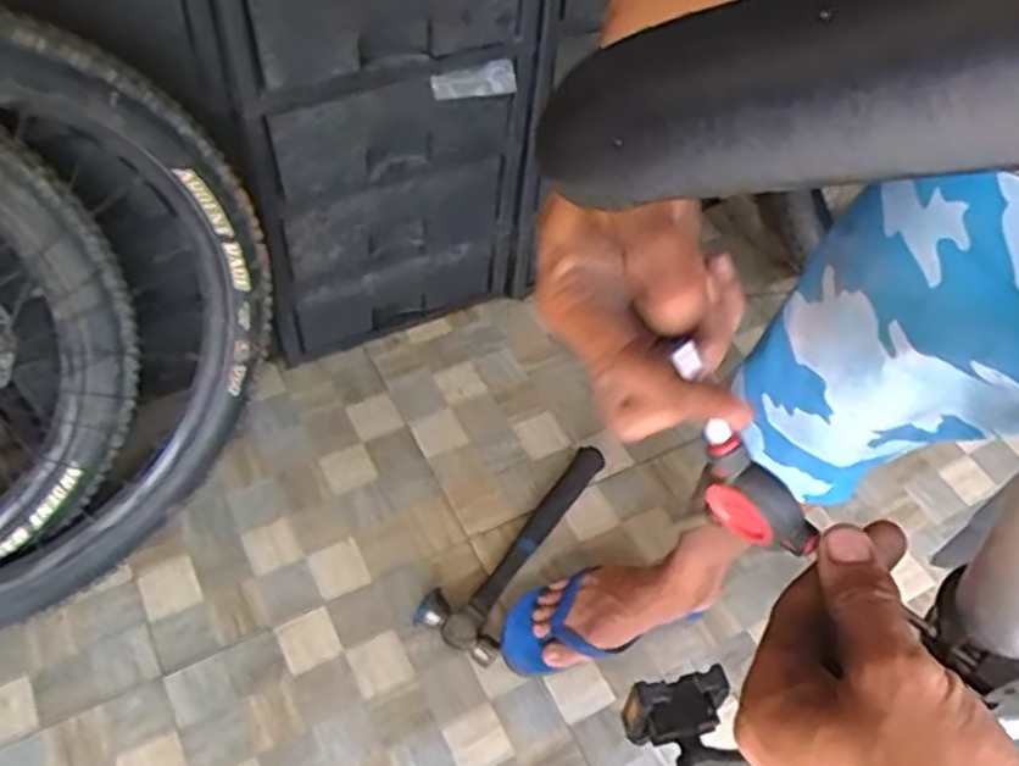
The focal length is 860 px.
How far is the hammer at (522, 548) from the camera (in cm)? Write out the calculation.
Edges: (581, 447), (459, 650)
Physical size across the line of sight ~ 30.9 cm
Apparent size = sqrt((581 - 459)**2 + (650 - 447)**2) = 237 px
Distance = focal length * physical size / apparent size = 860 * 30.9 / 237 = 112.1 cm
